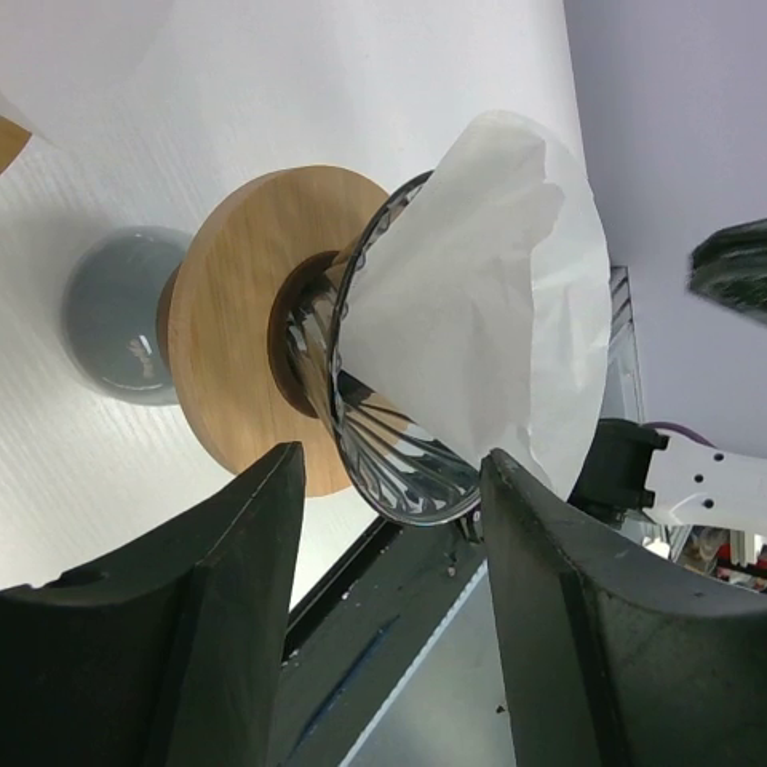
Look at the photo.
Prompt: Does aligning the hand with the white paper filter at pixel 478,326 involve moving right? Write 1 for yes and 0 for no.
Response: 1

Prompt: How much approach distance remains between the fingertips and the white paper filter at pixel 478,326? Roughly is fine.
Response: Still 2 cm.

